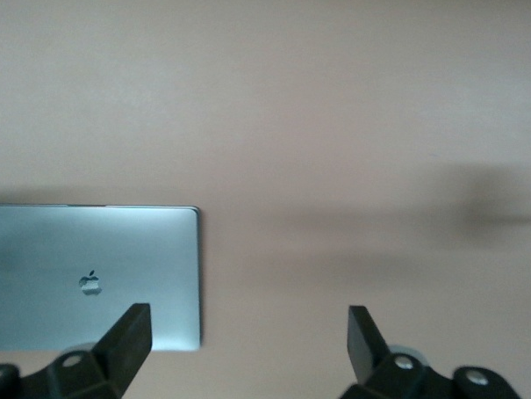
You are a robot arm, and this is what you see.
whats the distance gripper tips -> the laptop at pixel (89, 276)

15.9 in

